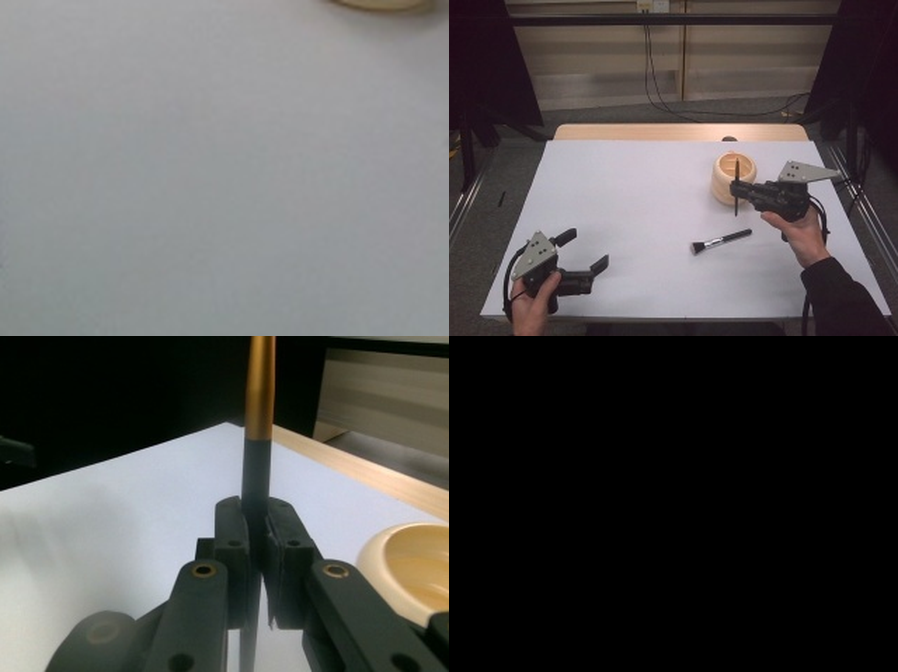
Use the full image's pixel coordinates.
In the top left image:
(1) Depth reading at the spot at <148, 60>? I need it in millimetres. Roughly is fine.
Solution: 332
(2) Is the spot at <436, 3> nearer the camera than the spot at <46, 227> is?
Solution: No.
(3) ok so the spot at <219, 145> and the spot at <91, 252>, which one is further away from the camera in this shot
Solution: spot at <219, 145>
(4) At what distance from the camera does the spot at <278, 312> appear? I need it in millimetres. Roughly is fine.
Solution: 214
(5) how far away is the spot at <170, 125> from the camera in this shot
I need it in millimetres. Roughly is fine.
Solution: 288
